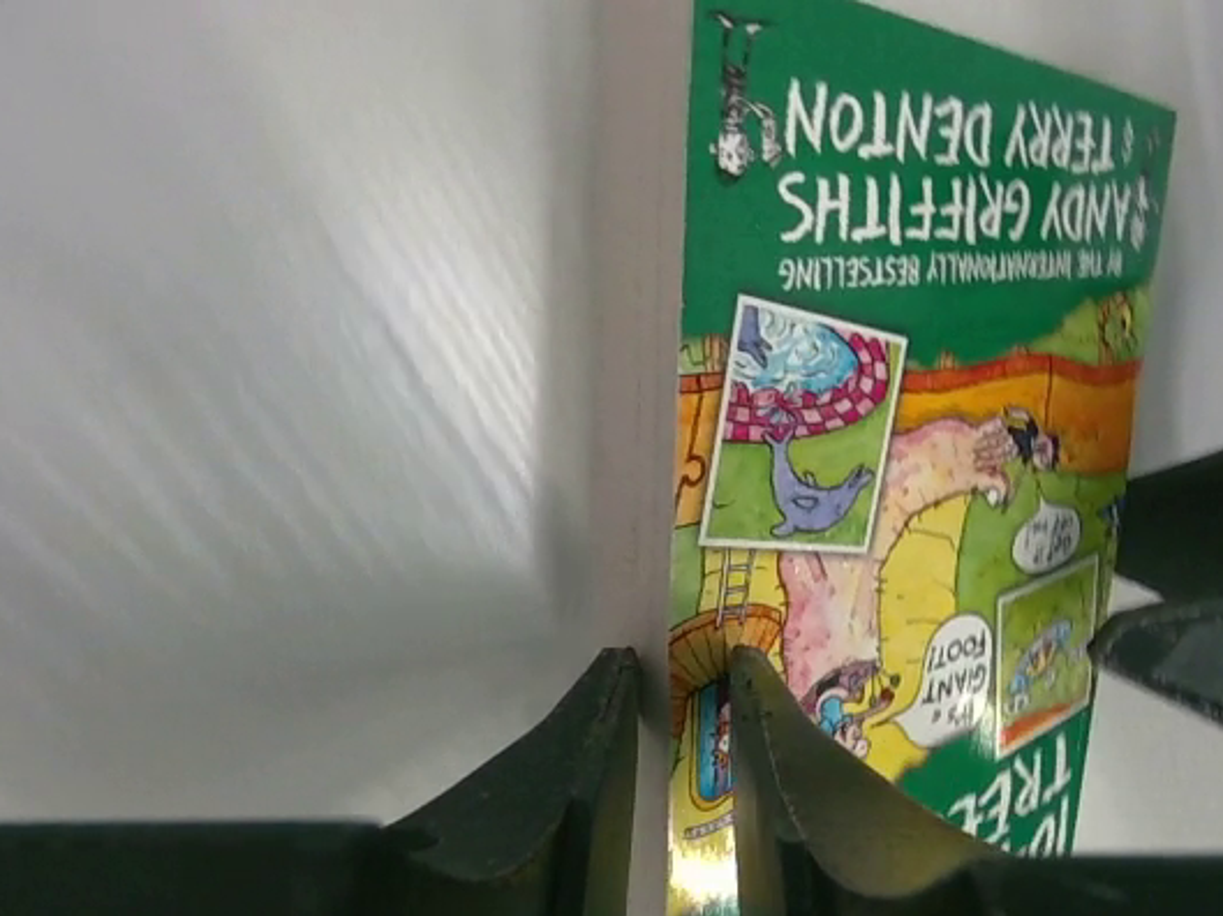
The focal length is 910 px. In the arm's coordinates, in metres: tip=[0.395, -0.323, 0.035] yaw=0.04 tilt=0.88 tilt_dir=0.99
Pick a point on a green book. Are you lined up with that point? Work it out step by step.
Green book: at (923, 209)
Where the gripper would land, going straight down: (681, 672)
Gap right in the image ≈ 0.044 m
Gap up in the image ≈ 0.075 m
Image right, in the arm's axes = (cos(yaw), sin(yaw)) = (cos(0.04), sin(0.04)) = (0.999, 0.040)
Image up, in the arm's axes = (-sin(yaw), cos(yaw)) = (-0.040, 0.999)
Move = gap right * image right + gap up * image up = 0.044 * (0.999, 0.040) + 0.075 * (-0.040, 0.999) = (0.041, 0.077) m
Target = tip + move = (0.395, -0.323) + (0.041, 0.077) = (0.436, -0.246) m
Distance to move = sqrt(0.041^2 + 0.077^2) = 0.087 m
Lined up (within 0.02 m)? 0.087 >= 0.02, so no
